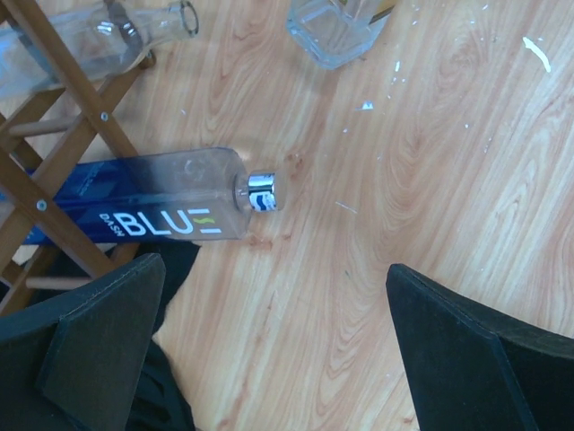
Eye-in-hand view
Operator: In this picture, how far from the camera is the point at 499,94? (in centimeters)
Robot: 32.2cm or so.
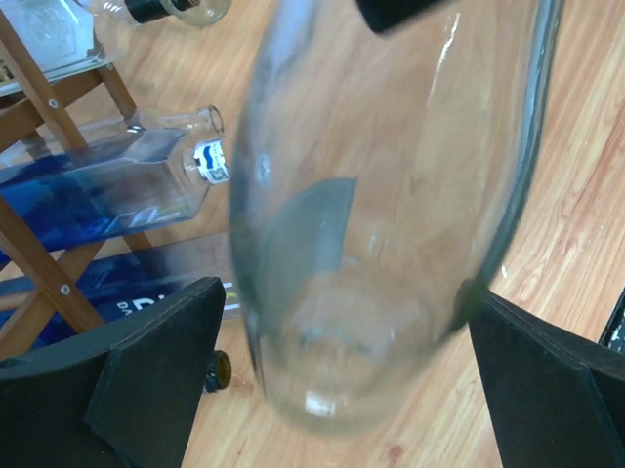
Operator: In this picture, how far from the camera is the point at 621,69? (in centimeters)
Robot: 39.0cm or so.
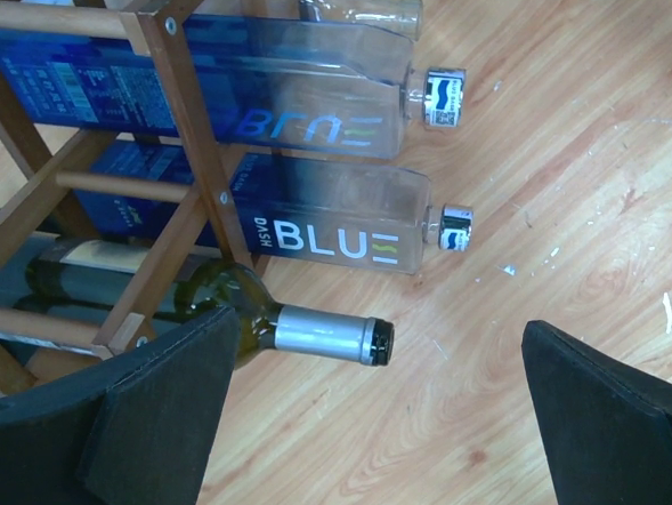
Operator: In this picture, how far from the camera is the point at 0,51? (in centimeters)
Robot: 31.8cm or so.
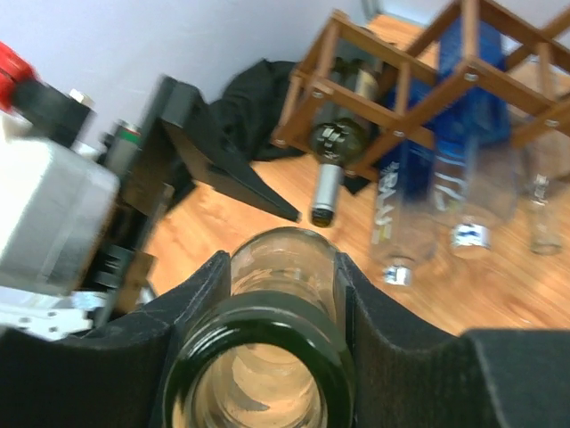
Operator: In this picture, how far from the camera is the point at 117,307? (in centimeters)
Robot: 20.3cm or so.
